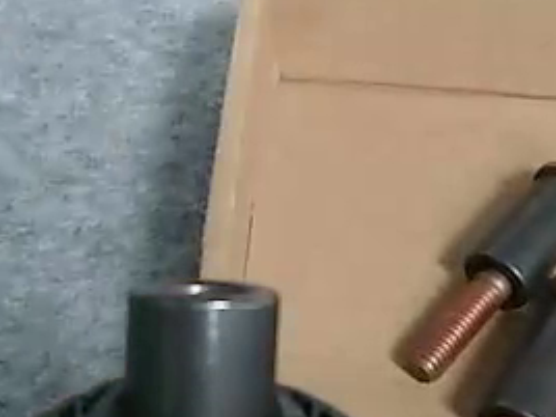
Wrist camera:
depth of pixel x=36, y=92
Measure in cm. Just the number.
28.0

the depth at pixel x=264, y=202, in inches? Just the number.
10.0

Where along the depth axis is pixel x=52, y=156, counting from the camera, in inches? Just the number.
10.4

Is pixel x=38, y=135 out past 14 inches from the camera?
no

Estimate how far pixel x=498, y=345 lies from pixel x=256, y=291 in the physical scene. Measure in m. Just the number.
0.125

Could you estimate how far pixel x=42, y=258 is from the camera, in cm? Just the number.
24.2

